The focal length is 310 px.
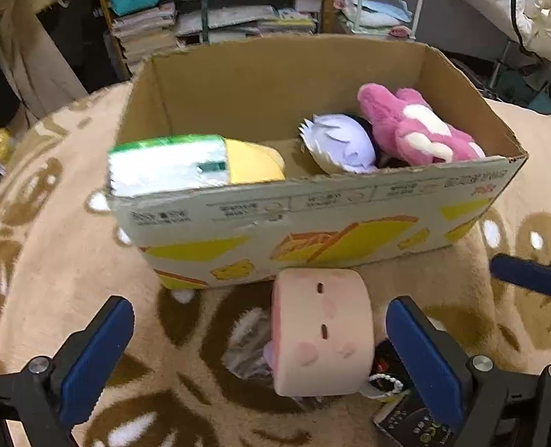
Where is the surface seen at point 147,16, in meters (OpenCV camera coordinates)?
(-0.357, -0.587, 0.666)

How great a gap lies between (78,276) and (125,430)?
0.128 metres

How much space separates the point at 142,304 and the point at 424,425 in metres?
0.212

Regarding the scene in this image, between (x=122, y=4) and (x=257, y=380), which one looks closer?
(x=257, y=380)

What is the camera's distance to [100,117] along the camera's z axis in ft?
1.074

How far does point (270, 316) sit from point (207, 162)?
12.5 centimetres

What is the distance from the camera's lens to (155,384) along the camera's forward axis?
6.86 inches

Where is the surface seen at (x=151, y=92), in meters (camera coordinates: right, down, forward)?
(-0.091, -0.098, 0.200)

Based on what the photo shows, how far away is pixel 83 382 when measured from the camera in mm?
65

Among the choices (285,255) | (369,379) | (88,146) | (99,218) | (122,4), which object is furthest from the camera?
(122,4)

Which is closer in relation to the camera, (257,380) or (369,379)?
(369,379)

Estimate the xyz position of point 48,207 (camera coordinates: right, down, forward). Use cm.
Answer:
(-23.2, -1.4, 25.2)

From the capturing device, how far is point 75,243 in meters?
0.227

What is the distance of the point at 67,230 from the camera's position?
23.4cm

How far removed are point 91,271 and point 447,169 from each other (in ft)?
0.833

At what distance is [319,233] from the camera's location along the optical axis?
0.540ft

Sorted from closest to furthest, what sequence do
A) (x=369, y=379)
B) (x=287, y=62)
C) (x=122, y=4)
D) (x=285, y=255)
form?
(x=369, y=379), (x=285, y=255), (x=287, y=62), (x=122, y=4)

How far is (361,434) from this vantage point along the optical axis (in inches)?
6.44

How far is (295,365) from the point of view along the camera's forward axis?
14.2cm

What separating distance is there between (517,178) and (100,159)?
478mm

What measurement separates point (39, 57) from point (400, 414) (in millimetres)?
1068

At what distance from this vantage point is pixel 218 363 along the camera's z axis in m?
0.188
